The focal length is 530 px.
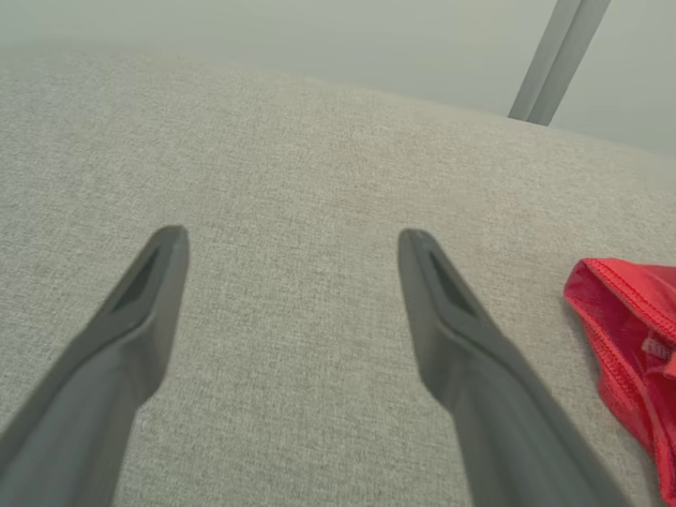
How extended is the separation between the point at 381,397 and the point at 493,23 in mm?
677

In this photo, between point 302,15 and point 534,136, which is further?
point 302,15

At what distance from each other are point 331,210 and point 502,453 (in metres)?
0.248

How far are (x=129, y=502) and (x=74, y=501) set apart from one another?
0.138 meters

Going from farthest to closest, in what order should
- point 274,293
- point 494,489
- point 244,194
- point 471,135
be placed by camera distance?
point 471,135 > point 244,194 > point 274,293 > point 494,489

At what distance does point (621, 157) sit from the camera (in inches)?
18.82

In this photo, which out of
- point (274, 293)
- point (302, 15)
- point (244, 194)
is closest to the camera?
point (274, 293)

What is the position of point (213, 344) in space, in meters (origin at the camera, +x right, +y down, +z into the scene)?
(-0.054, 0.040, 0.226)

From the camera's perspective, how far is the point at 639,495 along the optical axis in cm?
22.4

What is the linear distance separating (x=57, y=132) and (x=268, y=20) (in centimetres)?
51.0

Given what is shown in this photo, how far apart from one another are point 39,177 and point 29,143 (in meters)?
0.041

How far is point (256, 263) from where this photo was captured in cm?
26.5

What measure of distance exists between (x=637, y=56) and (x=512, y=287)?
2.170 feet

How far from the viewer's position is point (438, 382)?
3.41 inches

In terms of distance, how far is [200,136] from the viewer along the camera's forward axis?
346 mm

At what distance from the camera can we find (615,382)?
0.813 feet

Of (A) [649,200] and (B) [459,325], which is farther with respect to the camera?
(A) [649,200]

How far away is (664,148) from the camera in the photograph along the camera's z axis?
0.857 m

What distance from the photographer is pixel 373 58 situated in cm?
77.8

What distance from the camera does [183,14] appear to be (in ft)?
2.432

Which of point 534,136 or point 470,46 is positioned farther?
point 470,46

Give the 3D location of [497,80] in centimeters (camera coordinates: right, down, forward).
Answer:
(23.9, -26.1, 79.6)

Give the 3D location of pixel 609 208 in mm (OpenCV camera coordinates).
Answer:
(188, -32, 382)
